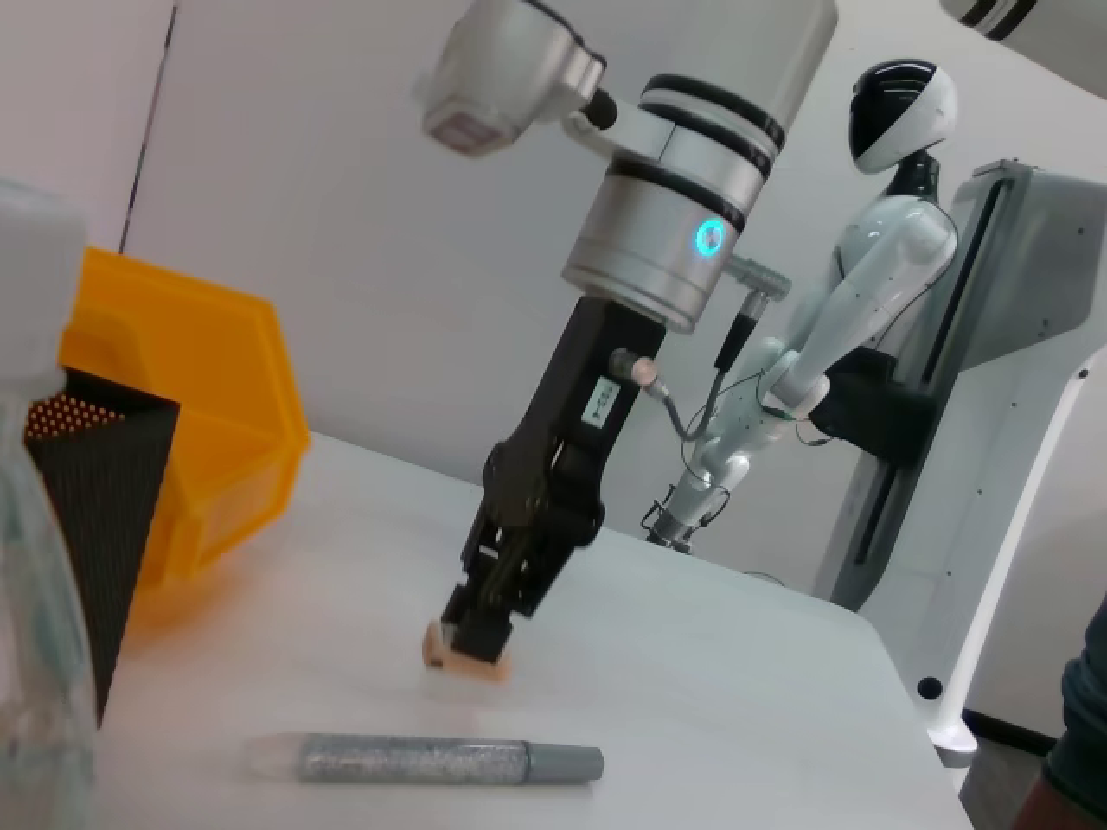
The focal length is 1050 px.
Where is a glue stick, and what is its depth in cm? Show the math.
Location: (435, 758)
Edges: (244, 757), (602, 763)
Size in pixels = sqrt((602 - 244)**2 + (763 - 757)**2) = 358 px
Real size ~ 12.8 cm
Distance from the camera = focal length * real size / size in pixels = 1050 * 12.8 / 358 = 37.5 cm
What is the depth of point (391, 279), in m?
0.784
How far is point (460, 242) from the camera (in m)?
0.775
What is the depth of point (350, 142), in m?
0.771
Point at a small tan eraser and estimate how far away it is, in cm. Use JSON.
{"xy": [467, 664], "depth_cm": 43.4}
